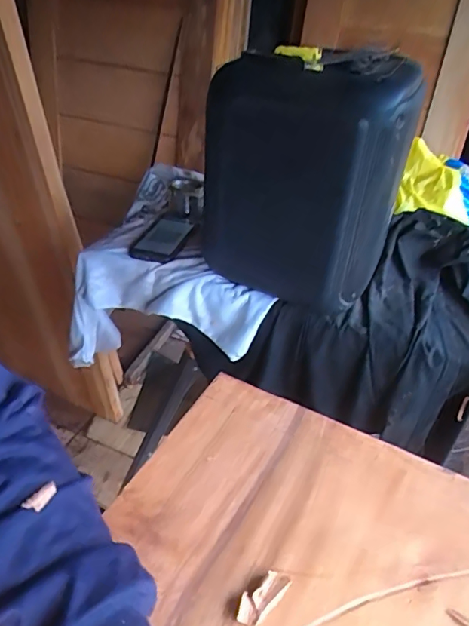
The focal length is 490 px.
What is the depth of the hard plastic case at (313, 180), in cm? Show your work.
Edge pixels: (325, 49), (325, 312)
True size ≈ 38.3 cm
Apparent size = 312 − 49 = 263 px
Depth = focal length × true size / apparent size = 490 × 38.3 / 263 = 71.4 cm
